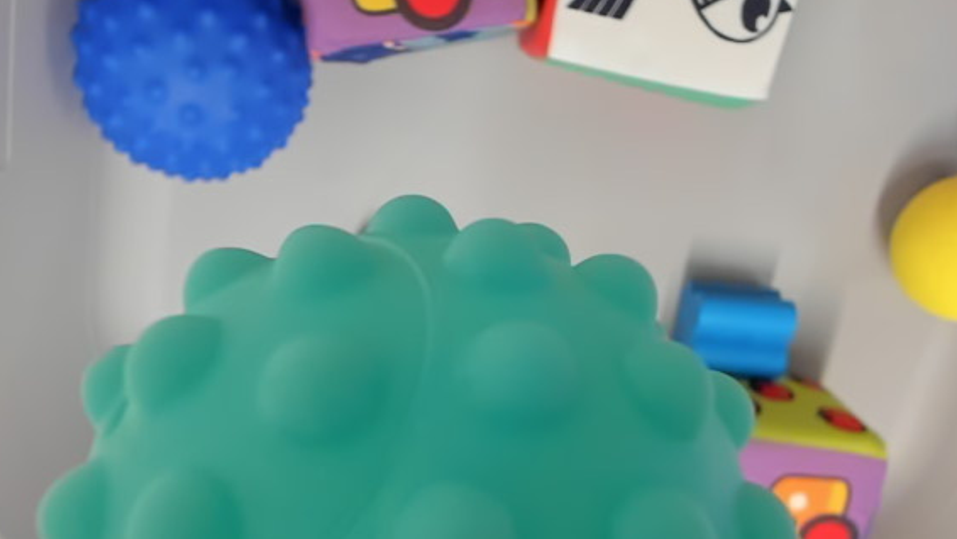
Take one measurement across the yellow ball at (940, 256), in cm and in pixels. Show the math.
Actual span: about 5.4 cm
Edge pixels: (940, 182), (940, 316)
Span in pixels = 316 - 182 = 134 px
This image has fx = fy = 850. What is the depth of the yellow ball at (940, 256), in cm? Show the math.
Depth = focal length * actual span / span in pixels = 850 * 5.4 / 134 = 34.3 cm
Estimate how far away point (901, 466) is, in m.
0.417
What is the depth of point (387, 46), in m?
0.296
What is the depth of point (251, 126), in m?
0.307
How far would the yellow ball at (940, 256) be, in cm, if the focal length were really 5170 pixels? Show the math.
Depth = focal length * actual span / span in pixels = 5170 * 5.4 / 134 = 208.3 cm
